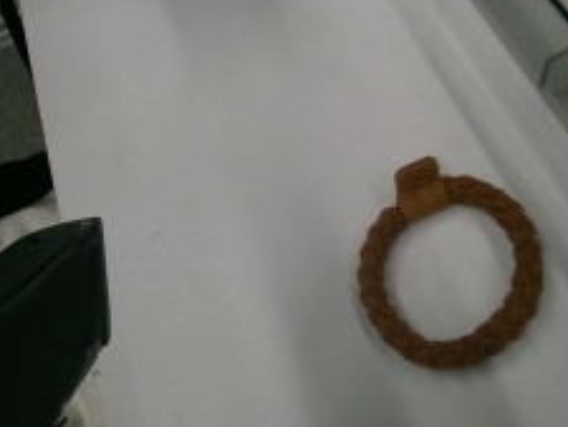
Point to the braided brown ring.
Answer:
(450, 269)

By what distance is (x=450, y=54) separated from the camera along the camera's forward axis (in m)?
0.181

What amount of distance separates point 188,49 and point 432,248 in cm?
12.0

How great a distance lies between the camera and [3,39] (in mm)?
1265

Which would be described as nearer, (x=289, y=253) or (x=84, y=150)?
(x=289, y=253)

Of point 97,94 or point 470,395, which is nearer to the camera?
point 470,395

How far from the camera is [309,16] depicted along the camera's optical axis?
0.202 meters

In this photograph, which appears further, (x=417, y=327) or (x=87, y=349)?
(x=417, y=327)

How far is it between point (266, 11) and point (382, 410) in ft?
0.483

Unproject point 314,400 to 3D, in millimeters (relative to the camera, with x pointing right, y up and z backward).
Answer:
(8, -51, -152)

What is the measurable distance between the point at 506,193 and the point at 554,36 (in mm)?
46

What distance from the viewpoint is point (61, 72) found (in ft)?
0.728

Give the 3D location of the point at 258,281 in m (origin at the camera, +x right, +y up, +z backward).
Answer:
(-0.007, -0.021, -0.169)

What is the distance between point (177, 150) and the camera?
194 mm

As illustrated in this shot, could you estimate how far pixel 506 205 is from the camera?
15.0 cm

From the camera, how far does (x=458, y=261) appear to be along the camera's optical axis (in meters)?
0.156

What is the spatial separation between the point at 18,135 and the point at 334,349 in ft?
3.765

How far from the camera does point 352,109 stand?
18.3 cm
